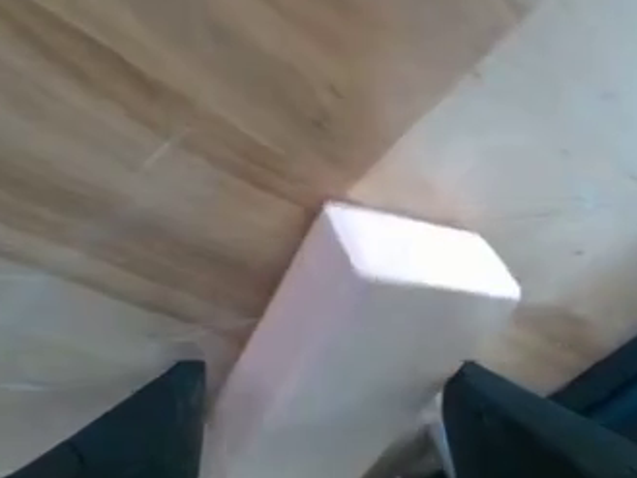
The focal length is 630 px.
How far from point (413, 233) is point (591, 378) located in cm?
7.9

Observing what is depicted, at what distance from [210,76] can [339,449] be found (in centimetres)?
7.0

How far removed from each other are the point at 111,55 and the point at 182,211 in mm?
24

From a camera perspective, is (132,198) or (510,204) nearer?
(132,198)

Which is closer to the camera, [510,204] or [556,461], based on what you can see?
[556,461]

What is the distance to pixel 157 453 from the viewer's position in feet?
0.238

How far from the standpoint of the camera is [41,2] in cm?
6.5

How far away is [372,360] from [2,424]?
2.58 inches

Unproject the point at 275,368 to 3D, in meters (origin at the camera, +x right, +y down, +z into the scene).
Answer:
(-0.007, 0.020, 0.096)

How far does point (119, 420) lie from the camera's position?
77 mm

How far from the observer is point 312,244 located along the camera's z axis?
0.301ft

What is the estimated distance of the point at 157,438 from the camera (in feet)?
0.242

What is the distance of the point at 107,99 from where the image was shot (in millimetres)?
74

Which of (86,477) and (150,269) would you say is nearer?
(86,477)

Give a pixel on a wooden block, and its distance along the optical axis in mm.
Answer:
(359, 358), 92 mm

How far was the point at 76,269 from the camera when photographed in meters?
0.088

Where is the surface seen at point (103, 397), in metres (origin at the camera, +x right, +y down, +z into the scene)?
(-0.038, 0.028, 0.108)

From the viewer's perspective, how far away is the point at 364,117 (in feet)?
0.285
